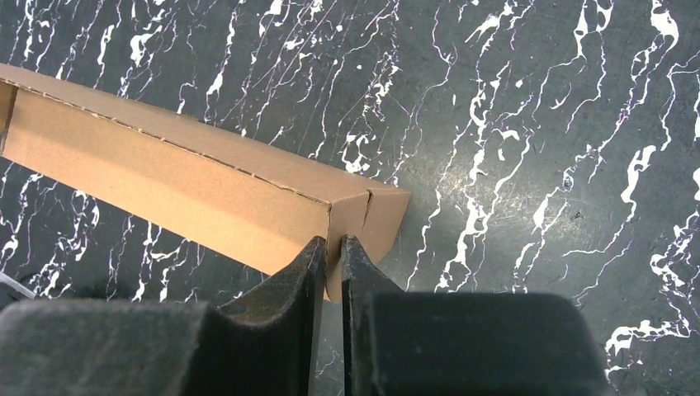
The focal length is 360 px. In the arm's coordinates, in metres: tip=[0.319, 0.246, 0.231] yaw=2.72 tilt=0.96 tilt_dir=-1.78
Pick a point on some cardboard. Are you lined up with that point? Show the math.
Cardboard: pixel (241, 195)
Where the gripper would land if it went straight down: (378, 235)
Gap right in the image ≈ -0.059 m
Gap up in the image ≈ 0.024 m
Image right, in the arm's axes = (cos(yaw), sin(yaw)) = (cos(2.72), sin(2.72)) = (-0.912, 0.409)
Image up, in the arm's axes = (-sin(yaw), cos(yaw)) = (-0.409, -0.912)
Move = gap right · image right + gap up · image up = -0.059 · (-0.912, 0.409) + 0.024 · (-0.409, -0.912) = (0.044, -0.046) m
Target = tip + move = (0.319, 0.246) + (0.044, -0.046) = (0.363, 0.200) m
Distance to move = √(0.044² + (-0.046)²) = 0.064 m
Lined up (within 0.02 m)? 0.064 ≥ 0.02, so no
